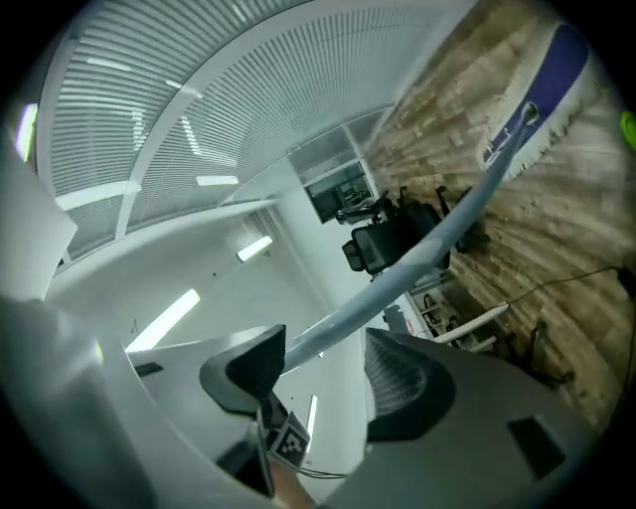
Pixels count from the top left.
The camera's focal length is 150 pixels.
The distance from the camera to the spot at column 237, row 284 is 3.0 m.
Between the spot at column 378, row 163 and the spot at column 341, row 171, the one closer to the camera is the spot at column 378, row 163.
Looking at the spot at column 289, row 262 and the spot at column 255, row 174, what sits nearer the lens is the spot at column 255, row 174.
Of the spot at column 376, row 229 and the spot at column 346, row 179, the one in front from the camera's view is the spot at column 376, row 229.
In the real scene, the spot at column 378, row 163 and the spot at column 289, row 262 are separated by 3.6 m, point to point.
The spot at column 346, row 179 and the spot at column 237, row 284 sit about 4.0 m from each other.
